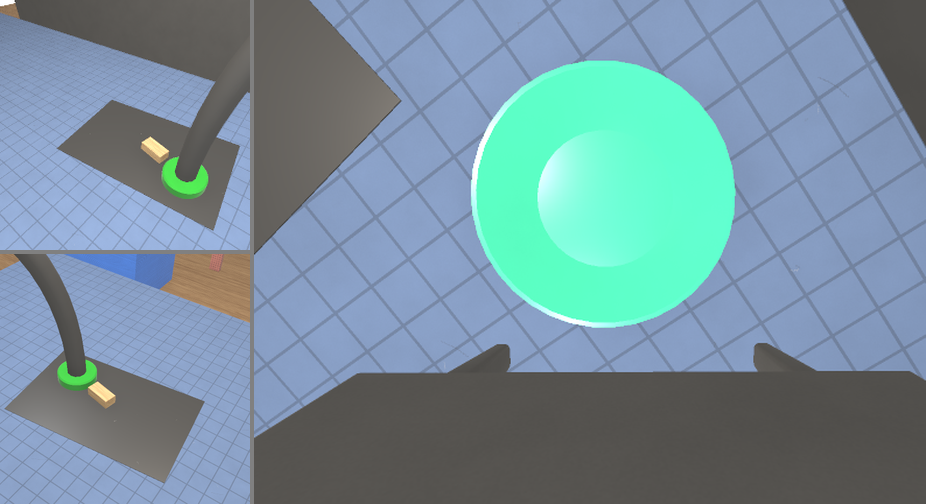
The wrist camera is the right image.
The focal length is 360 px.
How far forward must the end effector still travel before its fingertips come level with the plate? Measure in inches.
Approx. 3.0 in.
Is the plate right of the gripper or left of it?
That's left.
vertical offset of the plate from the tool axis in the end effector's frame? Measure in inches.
Around 2.9 in up, I think.
